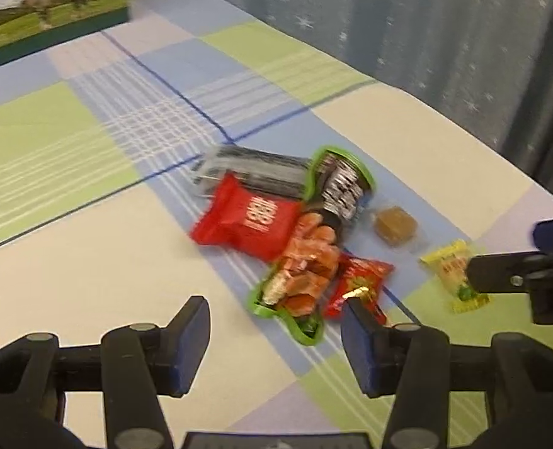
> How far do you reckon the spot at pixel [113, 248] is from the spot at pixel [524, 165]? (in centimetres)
approximately 135.0 cm
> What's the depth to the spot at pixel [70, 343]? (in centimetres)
approximately 22.5 cm
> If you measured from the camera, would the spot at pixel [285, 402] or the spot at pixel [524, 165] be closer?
the spot at pixel [285, 402]
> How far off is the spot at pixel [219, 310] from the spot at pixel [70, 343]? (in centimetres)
approximately 8.2 cm
